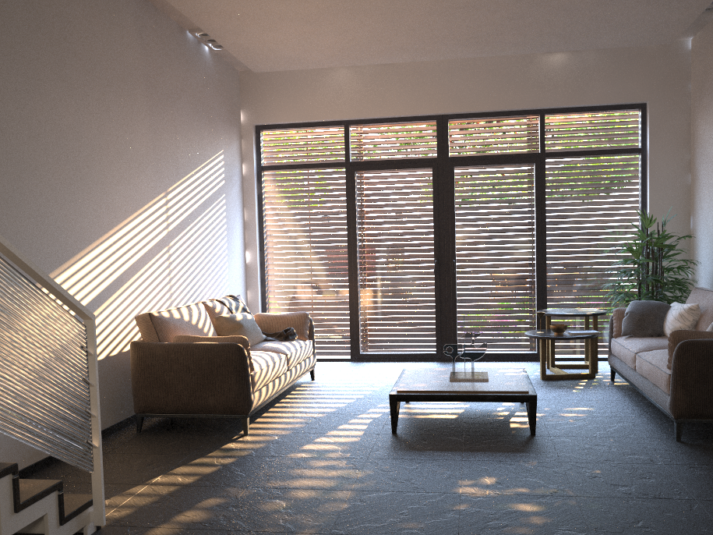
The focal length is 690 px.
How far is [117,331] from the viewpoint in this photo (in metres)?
5.37

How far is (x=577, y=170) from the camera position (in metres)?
7.99

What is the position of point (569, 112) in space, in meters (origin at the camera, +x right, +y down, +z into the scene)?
(2.43, -1.76, 7.92)

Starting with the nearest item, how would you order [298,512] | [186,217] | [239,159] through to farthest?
[298,512]
[186,217]
[239,159]

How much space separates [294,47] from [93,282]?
339 cm

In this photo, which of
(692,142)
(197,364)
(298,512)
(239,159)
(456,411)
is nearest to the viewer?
(298,512)

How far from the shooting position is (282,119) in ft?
27.4

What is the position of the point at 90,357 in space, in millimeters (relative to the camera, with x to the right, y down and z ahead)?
(-1260, 426, 3262)

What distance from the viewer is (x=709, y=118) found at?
703 centimetres

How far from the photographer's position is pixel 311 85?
8.30 metres

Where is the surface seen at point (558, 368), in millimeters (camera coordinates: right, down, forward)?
(2132, 1066, 7226)

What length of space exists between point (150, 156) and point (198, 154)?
3.56ft

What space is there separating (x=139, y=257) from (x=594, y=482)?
3914 mm

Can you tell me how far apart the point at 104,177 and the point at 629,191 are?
567cm

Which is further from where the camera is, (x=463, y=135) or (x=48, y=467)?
(x=463, y=135)

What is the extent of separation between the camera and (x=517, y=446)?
4552 mm

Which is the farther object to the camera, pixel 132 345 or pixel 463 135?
pixel 463 135

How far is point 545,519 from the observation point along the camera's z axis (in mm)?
3305

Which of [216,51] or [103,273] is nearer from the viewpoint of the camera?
[103,273]

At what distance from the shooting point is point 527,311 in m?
8.11

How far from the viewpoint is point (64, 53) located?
481 cm

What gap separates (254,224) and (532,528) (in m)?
5.92

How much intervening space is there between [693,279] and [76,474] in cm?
648
